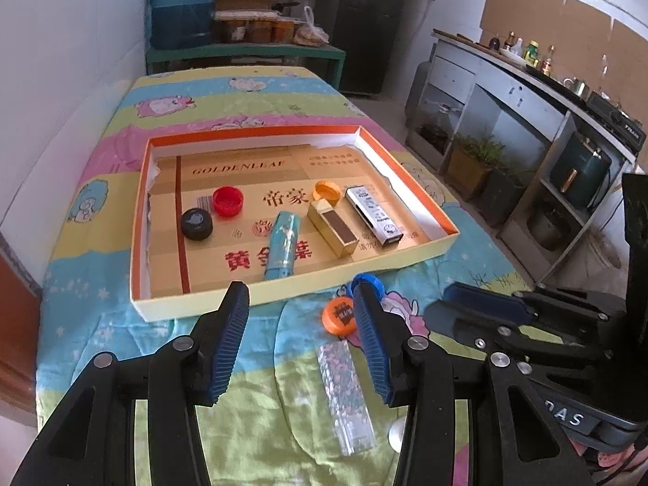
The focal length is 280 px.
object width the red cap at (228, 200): 3.0 cm
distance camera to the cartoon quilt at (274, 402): 15.7 cm
